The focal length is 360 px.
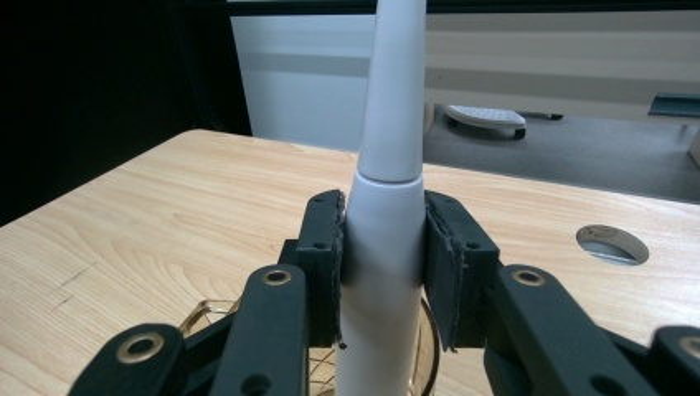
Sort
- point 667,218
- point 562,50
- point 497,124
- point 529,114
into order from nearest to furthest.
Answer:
1. point 667,218
2. point 562,50
3. point 497,124
4. point 529,114

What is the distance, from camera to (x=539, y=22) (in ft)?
3.399

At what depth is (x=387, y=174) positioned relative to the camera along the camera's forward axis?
0.281 feet

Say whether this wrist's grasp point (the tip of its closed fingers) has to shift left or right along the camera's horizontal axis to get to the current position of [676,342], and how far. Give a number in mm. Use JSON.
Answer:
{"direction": "right", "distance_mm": 43}

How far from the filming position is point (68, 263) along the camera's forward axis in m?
0.312

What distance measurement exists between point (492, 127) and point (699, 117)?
2.358 feet

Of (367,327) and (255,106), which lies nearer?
(367,327)

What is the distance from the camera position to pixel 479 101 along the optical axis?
123.4 cm

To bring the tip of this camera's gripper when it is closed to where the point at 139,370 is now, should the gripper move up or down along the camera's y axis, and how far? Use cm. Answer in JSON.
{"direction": "down", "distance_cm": 1.7}

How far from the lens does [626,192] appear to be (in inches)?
50.00

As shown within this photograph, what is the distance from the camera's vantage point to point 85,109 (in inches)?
43.18

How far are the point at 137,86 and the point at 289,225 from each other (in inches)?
46.16

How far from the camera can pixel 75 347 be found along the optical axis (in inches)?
9.49

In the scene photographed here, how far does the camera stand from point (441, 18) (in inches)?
44.94

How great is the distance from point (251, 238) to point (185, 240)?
6.3cm

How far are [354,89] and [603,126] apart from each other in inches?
48.73

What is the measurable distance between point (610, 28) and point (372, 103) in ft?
4.025

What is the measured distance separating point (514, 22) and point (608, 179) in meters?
0.721

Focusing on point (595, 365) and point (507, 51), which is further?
point (507, 51)

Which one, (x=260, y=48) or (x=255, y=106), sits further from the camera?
(x=255, y=106)

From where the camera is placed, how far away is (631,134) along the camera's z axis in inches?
63.35

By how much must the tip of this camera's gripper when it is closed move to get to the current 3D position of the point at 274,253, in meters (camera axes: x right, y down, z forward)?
(-0.072, 0.038, 0.193)

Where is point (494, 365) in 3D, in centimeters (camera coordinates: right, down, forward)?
(2.9, 3.3, 7.0)

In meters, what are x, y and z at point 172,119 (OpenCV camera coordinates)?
(-0.669, -0.302, 1.356)

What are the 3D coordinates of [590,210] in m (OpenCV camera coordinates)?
(0.220, 0.010, 0.324)

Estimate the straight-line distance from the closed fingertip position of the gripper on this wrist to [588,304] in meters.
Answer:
0.211

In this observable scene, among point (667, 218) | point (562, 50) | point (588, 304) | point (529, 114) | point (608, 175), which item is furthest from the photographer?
point (529, 114)
